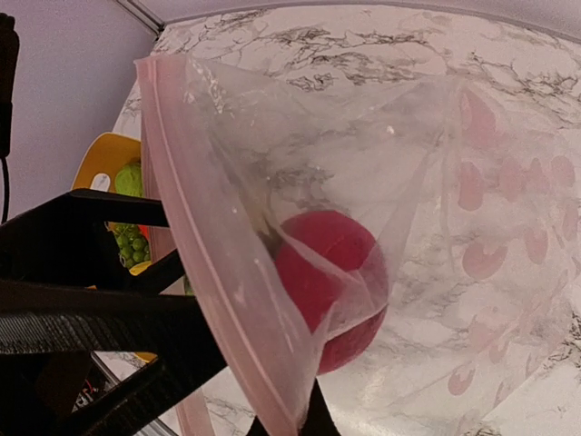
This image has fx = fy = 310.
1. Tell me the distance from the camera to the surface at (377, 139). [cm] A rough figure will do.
34cm
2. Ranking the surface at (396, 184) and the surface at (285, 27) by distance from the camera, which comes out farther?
the surface at (285, 27)
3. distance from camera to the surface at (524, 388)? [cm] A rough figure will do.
22cm
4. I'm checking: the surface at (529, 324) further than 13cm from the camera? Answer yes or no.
yes
